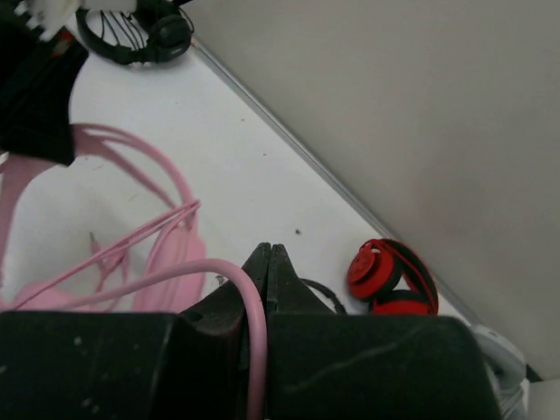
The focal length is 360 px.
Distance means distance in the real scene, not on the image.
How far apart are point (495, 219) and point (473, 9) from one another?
1.079 ft

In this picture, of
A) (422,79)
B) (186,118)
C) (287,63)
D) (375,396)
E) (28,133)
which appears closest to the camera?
(375,396)

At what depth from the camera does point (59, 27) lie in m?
0.231

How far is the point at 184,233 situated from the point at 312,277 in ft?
0.980

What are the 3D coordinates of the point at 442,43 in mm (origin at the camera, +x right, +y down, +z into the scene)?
(235, -240, 502)

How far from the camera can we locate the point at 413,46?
525 mm

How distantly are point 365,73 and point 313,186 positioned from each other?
218mm

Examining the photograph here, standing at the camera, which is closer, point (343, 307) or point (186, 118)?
point (343, 307)

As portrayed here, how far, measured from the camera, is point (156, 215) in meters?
0.500

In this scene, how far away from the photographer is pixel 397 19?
0.520 m

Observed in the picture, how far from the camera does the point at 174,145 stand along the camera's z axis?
575 mm

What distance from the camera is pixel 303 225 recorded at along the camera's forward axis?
0.615m

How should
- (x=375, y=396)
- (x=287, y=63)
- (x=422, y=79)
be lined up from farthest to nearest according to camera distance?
(x=287, y=63), (x=422, y=79), (x=375, y=396)

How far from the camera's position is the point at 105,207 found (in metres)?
0.472

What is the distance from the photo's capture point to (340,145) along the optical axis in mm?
696

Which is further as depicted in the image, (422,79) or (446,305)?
(446,305)

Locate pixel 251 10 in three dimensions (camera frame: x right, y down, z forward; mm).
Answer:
(-53, -374, 657)

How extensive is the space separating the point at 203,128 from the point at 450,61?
407 millimetres

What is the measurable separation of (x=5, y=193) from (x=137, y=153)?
23.7 centimetres

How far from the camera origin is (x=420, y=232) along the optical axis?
691 mm

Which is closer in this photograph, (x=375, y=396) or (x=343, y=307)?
(x=375, y=396)

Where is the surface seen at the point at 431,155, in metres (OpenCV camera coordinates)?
(0.259, -0.093, 0.597)

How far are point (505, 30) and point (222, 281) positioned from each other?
503 mm
